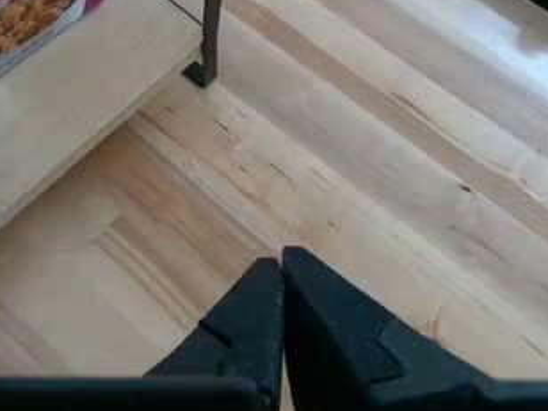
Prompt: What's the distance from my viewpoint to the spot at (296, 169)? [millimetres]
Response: 330 mm.

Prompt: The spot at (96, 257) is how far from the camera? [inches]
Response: 11.8 in.

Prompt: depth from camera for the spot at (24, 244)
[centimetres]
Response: 29.7 cm.

